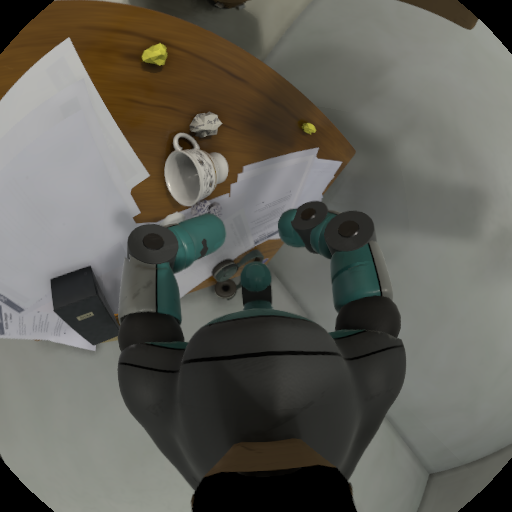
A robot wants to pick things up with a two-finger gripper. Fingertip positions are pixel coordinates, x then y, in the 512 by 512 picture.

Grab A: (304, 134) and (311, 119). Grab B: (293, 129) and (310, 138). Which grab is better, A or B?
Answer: A

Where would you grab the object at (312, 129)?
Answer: [[301, 135], [312, 118]]

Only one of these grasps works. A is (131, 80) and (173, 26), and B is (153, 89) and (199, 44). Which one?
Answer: A

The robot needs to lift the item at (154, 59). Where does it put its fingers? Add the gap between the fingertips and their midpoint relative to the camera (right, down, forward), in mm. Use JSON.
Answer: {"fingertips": [[153, 35], [155, 75]], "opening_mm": 47, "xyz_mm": [-98, -192, 98]}

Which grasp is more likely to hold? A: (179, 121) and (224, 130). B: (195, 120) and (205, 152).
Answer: A

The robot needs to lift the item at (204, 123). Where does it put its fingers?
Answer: [[188, 115], [218, 131]]

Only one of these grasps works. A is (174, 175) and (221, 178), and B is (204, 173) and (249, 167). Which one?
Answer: A

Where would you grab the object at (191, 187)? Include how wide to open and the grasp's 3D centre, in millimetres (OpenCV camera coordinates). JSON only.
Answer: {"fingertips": [[181, 207], [203, 148]], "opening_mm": 89, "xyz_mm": [-81, -94, 223]}

